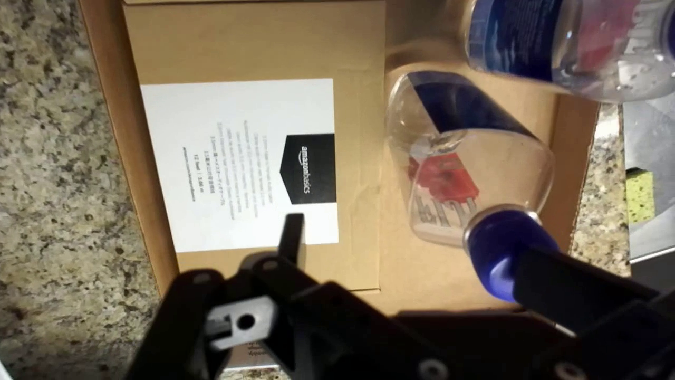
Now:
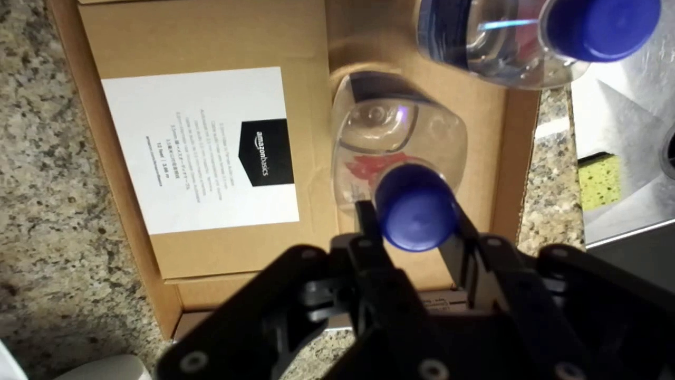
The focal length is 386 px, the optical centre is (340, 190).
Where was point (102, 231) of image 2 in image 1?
[120, 251]
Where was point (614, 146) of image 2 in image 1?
[646, 162]
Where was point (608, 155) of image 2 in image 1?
[641, 171]
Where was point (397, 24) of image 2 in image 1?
[443, 33]
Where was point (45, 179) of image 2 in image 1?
[61, 195]
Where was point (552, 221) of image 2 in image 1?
[597, 242]
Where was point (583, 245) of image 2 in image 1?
[628, 266]
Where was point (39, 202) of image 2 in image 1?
[53, 220]
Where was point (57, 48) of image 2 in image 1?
[82, 56]
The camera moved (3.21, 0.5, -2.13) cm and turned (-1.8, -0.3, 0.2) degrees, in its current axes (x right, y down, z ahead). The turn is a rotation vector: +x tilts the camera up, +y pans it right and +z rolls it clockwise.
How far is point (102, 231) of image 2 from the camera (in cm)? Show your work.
Same point in image 1: (120, 251)
Lens distortion: small
Corrected for the turn = (120, 251) rotated by (1.8, 0.3, -0.2) degrees = (124, 239)
Parallax in x = 124 - 102 = 22 px
Pixels from centre = 124 - 340 = -216 px
Depth = (focal length * move right - pixels from centre * move ahead) / parallax = (386 * 3.21 - (-216) * (-2.13)) / 22 = (1239.06 - 460.08) / 22 = 778.98 / 22 = 35.4 cm
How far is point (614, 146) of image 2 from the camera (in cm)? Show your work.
Same point in image 1: (646, 162)
Lens distortion: small
Corrected for the turn = (646, 162) rotated by (1.8, 0.3, -0.2) degrees = (650, 149)
Parallax in x = 650 - 614 = 36 px
Pixels from centre = 650 - 340 = 310 px
Depth = (focal length * move right - pixels from centre * move ahead) / parallax = (386 * 3.21 - 310 * (-2.13)) / 36 = (1239.06 - (-660.3)) / 36 = 1899.36 / 36 = 52.8 cm
